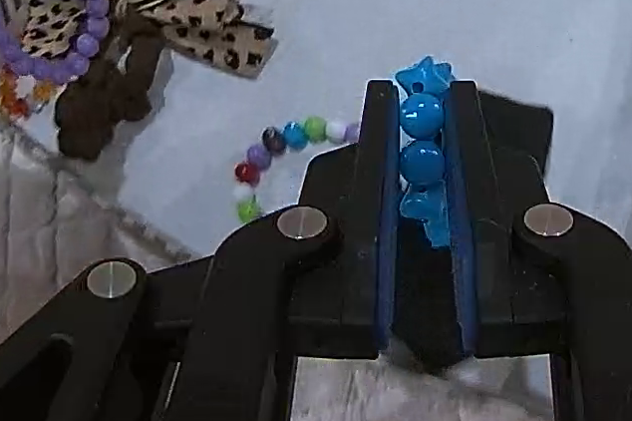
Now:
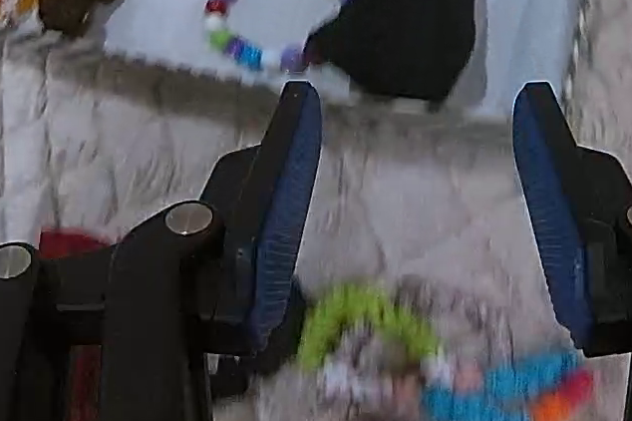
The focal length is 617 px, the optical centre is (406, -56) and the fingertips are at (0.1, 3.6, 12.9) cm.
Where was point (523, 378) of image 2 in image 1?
out of view
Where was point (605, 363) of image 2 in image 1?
out of view
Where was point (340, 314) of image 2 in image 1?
out of view
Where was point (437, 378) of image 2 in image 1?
out of view
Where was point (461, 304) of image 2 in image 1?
out of view
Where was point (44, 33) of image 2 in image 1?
[56, 148]
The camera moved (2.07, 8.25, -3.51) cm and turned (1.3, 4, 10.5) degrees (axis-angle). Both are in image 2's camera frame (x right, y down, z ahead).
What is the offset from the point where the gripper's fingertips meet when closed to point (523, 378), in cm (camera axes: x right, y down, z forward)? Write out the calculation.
In image 1: out of view, so can't triangulate
Estimated depth ~ 14.6 cm
Right of the camera ~ 3.4 cm
Down from the camera ~ 12.7 cm
Offset = (right, down, depth) - fingertips = (3.4, 12.7, 14.6) - (0.1, 3.6, 12.9) = (3.3, 9.1, 1.7) cm
If I closed now, would that point be between the fingertips? no
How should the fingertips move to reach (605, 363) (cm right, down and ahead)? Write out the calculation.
In image 1: out of view, so can't triangulate
Estimated depth ~ 15.2 cm
Right of the camera ~ 6.2 cm
Down from the camera ~ 13.0 cm
Offset = (right, down, depth) - fingertips = (6.2, 13.0, 15.2) - (0.1, 3.6, 12.9) = (6.1, 9.4, 2.3) cm
If I closed now, would that point be between the fingertips? no
